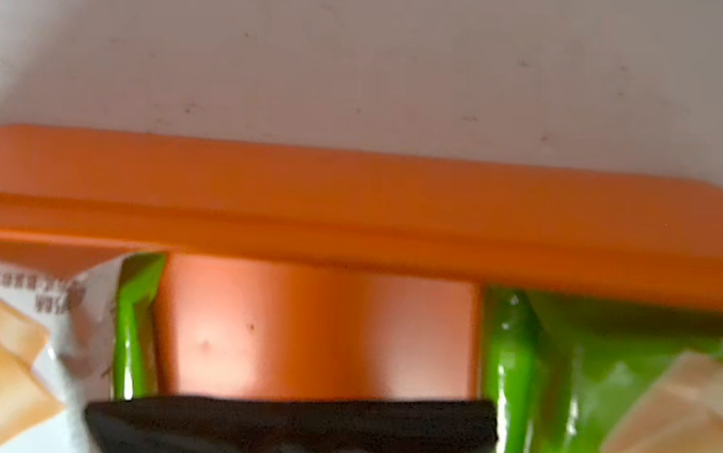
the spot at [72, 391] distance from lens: 11.4 cm
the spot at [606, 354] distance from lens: 11.1 cm
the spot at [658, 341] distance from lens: 11.2 cm
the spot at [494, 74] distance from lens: 13.1 cm
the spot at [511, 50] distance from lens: 13.0 cm
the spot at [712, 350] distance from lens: 11.3 cm
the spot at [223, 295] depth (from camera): 14.3 cm
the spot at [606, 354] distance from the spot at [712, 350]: 1.7 cm
